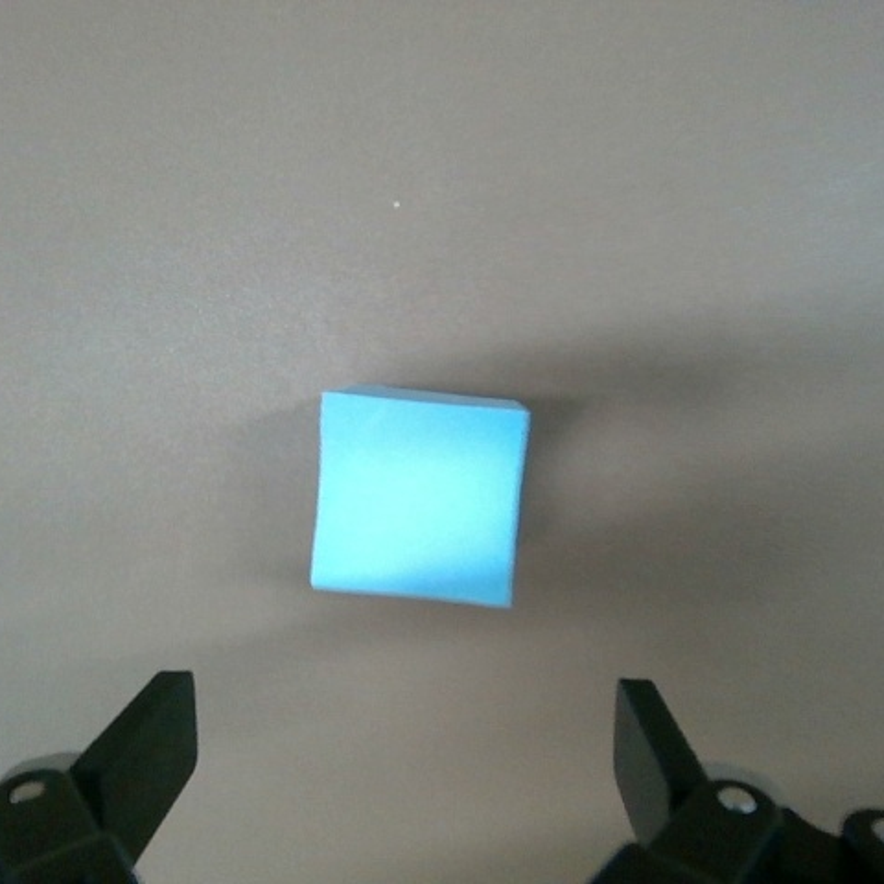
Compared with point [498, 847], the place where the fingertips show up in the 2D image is higher.
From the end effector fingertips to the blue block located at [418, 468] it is 3 inches.
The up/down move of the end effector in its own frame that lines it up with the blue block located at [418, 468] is 2 inches up.
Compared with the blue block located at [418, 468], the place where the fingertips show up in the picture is lower.
